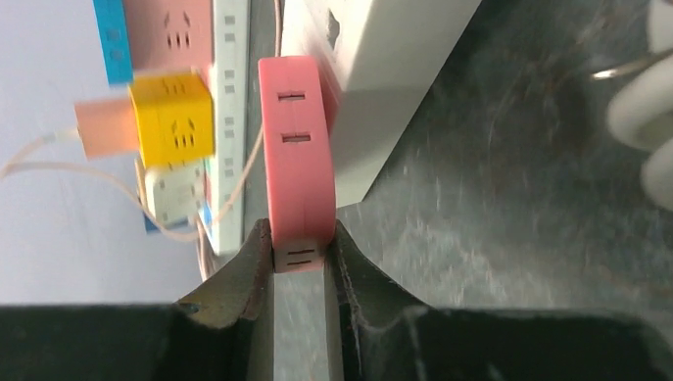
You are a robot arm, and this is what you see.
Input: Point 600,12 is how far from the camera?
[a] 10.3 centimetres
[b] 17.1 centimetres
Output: [a] 10.3 centimetres
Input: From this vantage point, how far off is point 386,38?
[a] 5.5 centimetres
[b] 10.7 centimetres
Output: [b] 10.7 centimetres
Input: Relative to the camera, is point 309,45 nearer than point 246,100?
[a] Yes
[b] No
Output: [a] Yes
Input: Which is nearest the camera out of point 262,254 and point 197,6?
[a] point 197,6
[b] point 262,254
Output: [b] point 262,254
